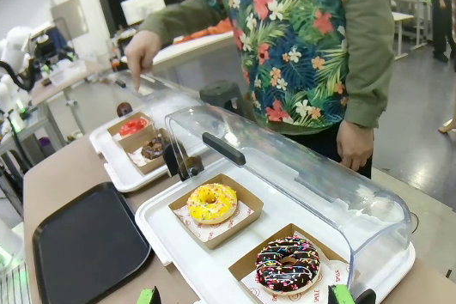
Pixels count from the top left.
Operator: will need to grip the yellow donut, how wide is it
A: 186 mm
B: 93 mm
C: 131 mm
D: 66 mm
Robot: B: 93 mm
